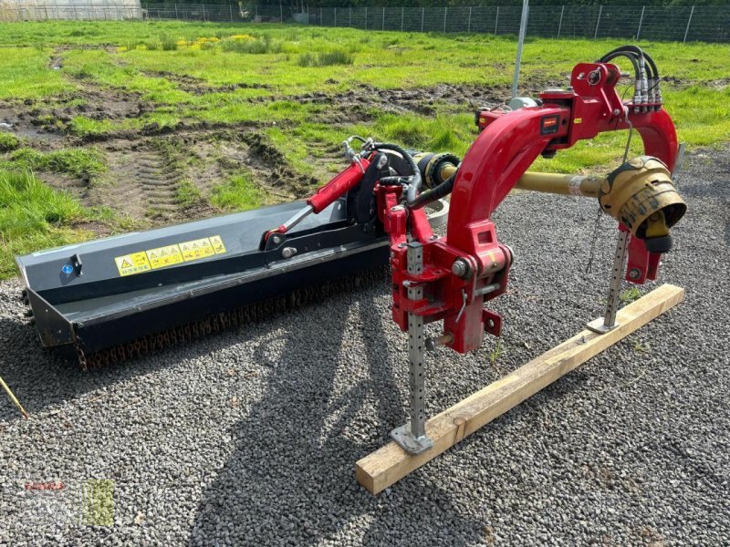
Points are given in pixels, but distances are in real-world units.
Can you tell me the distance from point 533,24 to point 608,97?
28.9m

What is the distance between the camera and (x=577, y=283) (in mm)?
4539

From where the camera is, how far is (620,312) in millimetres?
3865

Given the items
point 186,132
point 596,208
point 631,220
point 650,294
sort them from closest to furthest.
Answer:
point 631,220, point 650,294, point 596,208, point 186,132

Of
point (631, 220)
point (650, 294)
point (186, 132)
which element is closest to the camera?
point (631, 220)

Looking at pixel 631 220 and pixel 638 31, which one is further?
pixel 638 31

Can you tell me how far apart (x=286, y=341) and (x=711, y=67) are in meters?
18.2

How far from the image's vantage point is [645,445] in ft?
9.43

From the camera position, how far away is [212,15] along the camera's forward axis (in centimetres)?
4622

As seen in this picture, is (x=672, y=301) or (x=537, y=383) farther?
(x=672, y=301)

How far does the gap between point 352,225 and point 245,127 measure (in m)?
5.86

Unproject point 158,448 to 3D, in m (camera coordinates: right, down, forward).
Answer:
(-1.07, 0.90, 2.86)

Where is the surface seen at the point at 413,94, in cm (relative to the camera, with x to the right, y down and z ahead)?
(106, -388, 1195)

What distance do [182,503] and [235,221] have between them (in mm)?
1976

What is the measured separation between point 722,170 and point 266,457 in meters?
7.67

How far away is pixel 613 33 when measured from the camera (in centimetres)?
2538

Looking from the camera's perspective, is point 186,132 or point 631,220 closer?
point 631,220

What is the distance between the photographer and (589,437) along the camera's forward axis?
2.93 m

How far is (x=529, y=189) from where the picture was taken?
274cm

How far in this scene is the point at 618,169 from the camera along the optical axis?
226 cm

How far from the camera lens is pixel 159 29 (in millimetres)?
31125

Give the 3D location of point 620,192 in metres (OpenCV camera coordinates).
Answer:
(1.02, -0.32, 2.21)

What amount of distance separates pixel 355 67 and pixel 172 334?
14.5m
